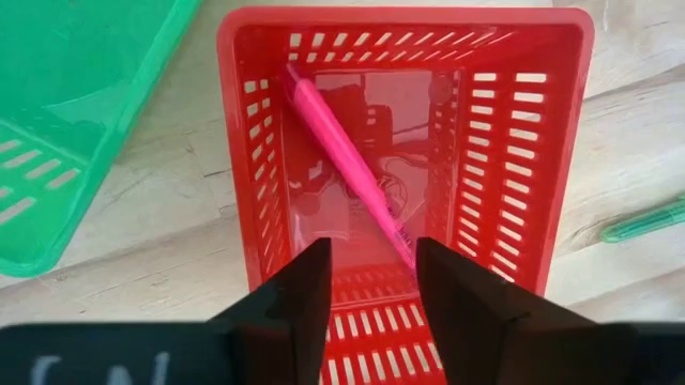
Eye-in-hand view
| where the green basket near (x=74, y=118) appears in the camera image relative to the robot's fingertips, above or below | above |
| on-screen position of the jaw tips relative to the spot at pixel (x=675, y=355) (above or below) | above |
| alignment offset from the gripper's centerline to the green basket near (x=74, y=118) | 4.7 inches left / 1.5 inches up |
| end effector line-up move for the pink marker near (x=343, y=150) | 0.4 inches left / 0.9 inches up |
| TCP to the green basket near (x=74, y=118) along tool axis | 1.6 inches |
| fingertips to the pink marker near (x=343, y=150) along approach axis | 1.8 inches |
